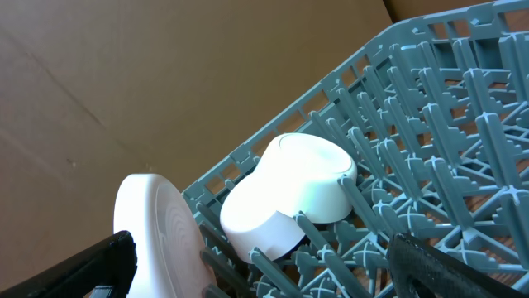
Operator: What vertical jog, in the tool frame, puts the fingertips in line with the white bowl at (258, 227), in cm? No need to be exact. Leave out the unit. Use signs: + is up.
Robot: -11
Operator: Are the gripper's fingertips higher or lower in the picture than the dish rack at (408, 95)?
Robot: Lower
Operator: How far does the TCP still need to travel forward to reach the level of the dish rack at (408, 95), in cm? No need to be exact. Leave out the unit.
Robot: 28
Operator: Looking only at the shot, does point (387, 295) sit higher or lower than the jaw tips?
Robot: Lower
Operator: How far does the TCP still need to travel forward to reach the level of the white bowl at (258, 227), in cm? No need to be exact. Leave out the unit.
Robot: 14
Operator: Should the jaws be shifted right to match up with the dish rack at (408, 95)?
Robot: Yes
